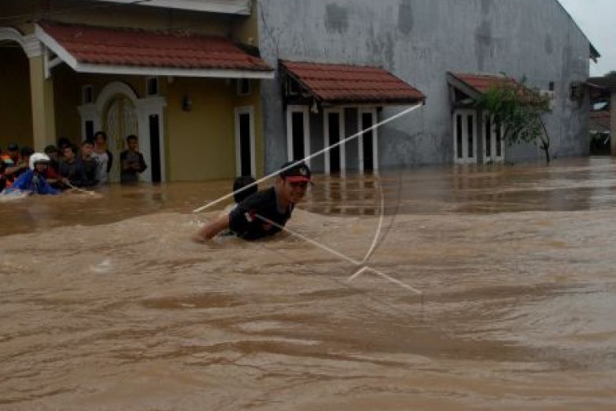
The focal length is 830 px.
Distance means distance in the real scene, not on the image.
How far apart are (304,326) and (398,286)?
1191mm

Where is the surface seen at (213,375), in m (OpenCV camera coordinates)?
(-0.40, 0.73, 3.54)

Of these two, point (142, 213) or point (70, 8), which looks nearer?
point (142, 213)

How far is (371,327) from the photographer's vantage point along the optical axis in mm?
4329

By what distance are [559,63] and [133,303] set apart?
2717 centimetres

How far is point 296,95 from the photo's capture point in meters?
18.7

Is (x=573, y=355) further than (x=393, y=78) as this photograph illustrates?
No

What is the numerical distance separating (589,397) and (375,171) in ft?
58.3

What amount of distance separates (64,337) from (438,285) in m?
2.43

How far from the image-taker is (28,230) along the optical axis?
9152 mm

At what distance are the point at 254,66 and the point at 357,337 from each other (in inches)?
542

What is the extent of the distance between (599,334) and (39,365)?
263 cm

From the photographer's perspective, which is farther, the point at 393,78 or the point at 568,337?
the point at 393,78

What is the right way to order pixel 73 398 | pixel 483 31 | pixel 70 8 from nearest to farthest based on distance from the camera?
pixel 73 398 < pixel 70 8 < pixel 483 31

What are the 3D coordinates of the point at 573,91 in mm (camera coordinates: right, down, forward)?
(9799, -4213, 30645)

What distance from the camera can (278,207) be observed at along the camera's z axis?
7523mm

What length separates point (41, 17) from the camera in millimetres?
15455

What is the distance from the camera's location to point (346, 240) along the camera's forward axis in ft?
25.9

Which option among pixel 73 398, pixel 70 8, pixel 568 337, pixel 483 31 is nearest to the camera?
pixel 73 398

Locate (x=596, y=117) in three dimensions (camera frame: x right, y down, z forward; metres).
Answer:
(16.03, -4.87, 46.17)

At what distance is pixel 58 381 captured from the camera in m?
3.50

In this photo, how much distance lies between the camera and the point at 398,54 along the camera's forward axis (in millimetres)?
22450

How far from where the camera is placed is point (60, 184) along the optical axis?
1483 centimetres
